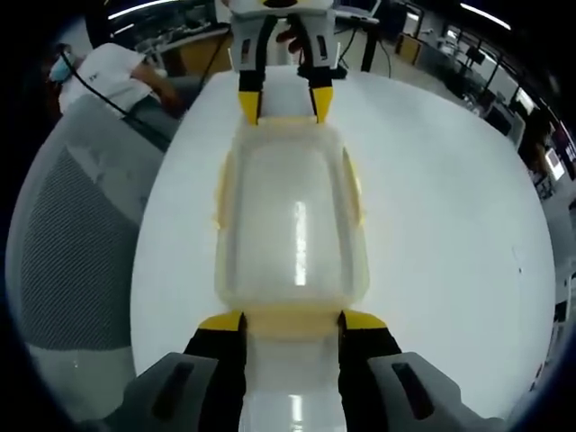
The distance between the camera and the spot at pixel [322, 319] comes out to 4.5in.
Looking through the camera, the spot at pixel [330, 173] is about 7.0in away.
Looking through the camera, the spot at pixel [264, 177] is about 6.8in away.
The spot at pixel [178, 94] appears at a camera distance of 25.7in.
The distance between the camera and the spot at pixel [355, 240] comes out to 5.9in.
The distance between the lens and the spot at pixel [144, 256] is 6.2in.
